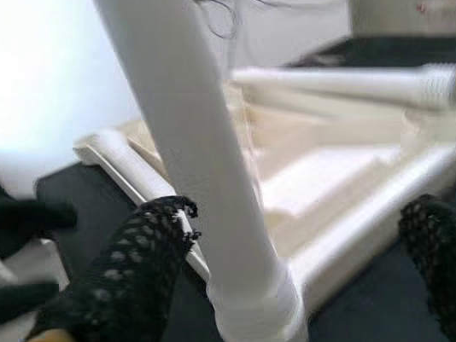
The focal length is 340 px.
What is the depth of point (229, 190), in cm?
14.6
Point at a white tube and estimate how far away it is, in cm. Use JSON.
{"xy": [149, 18], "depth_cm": 11.7}
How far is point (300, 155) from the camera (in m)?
0.367
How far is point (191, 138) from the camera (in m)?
0.135
